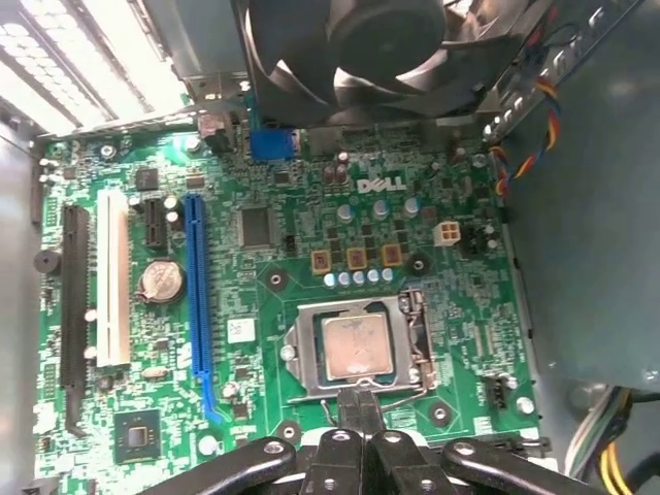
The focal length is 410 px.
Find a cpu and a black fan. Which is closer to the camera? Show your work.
Cpu: at (354, 345), depth ≈ 19.9 cm
Black fan: at (350, 42), depth ≈ 12.4 cm
Compare the depths: 12.4 < 19.9
Answer: black fan
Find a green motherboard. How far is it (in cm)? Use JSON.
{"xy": [279, 186], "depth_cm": 21.8}
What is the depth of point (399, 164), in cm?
22.3
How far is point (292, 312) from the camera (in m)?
0.21
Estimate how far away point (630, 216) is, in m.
0.14
